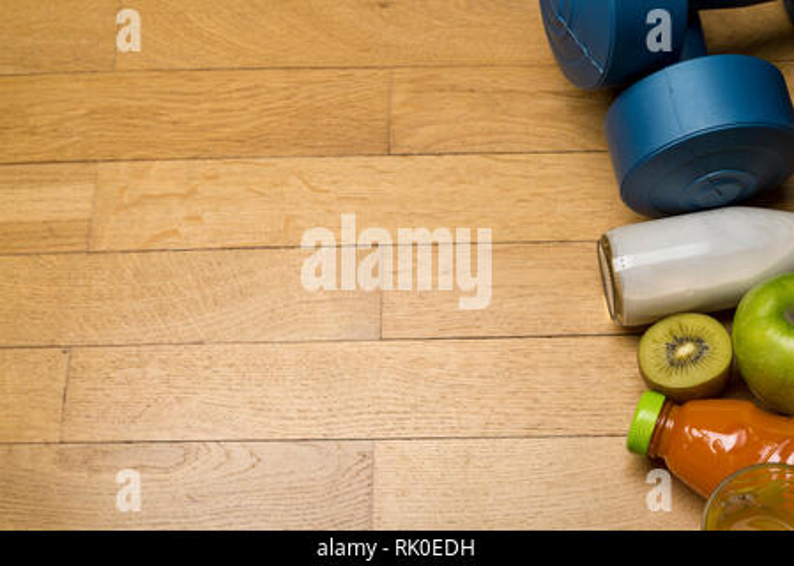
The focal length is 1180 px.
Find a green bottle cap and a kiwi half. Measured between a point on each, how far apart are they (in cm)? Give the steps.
Green bottle cap: at (644, 421), depth ≈ 63.3 cm
Kiwi half: at (687, 358), depth ≈ 64.1 cm
Difference across the image ≈ 4.2 cm
Depth difference = 64.1 − 63.3 = 0.8 cm
Straight-line distance = √(difference across the image² + depth difference²) = √(4.2² + 0.8²) = 4.3 cm
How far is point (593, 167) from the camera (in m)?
0.719
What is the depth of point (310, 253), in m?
0.716
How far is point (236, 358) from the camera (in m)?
0.698
